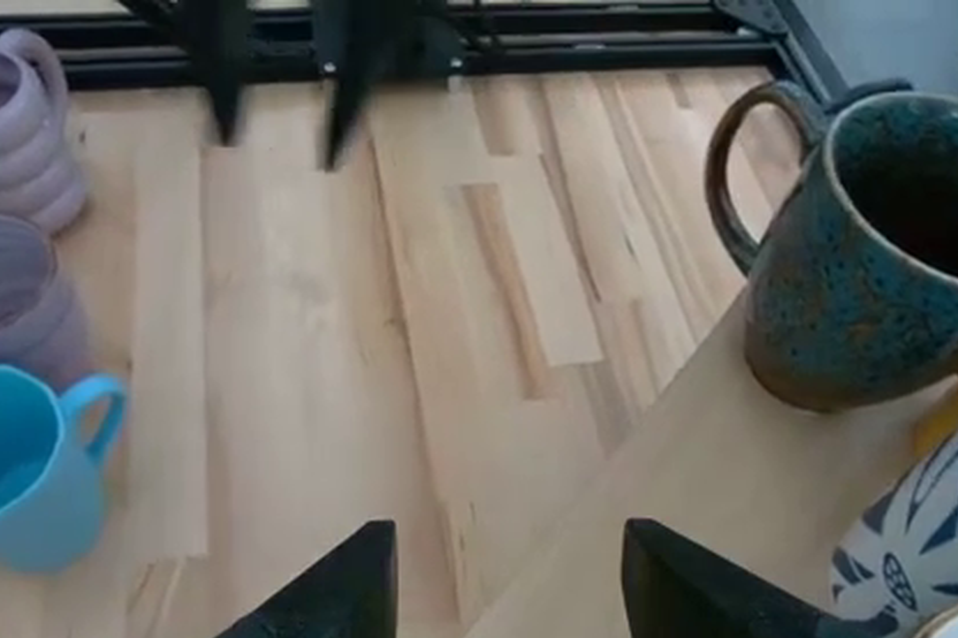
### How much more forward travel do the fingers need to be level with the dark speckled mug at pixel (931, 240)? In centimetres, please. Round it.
23 centimetres from the fingertips.

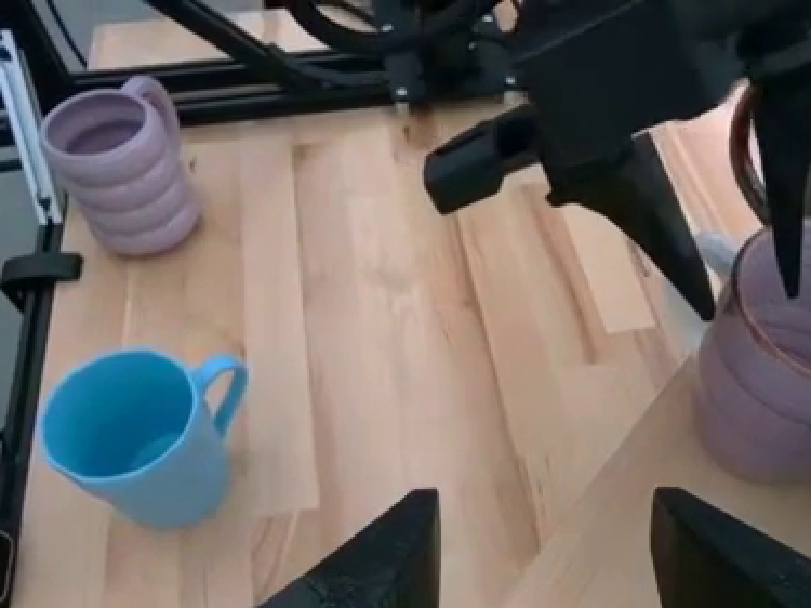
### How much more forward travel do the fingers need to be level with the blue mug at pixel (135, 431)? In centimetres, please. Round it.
33 centimetres from the fingertips.

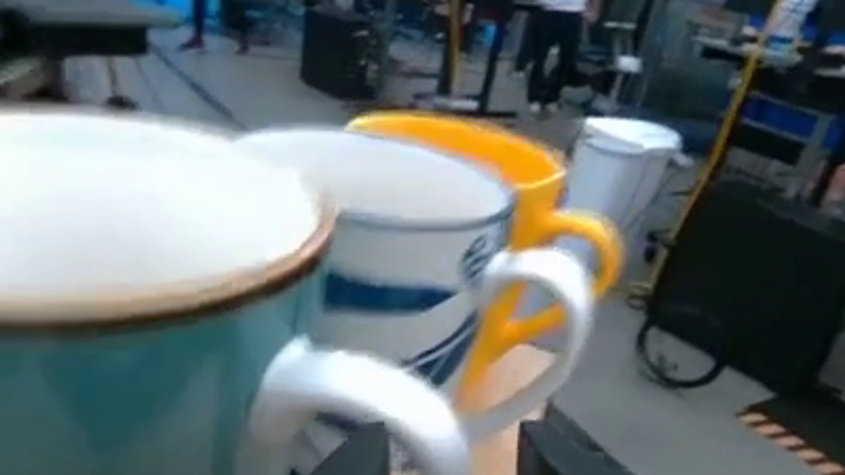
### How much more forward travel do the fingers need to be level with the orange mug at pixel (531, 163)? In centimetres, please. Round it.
19 centimetres from the fingertips.

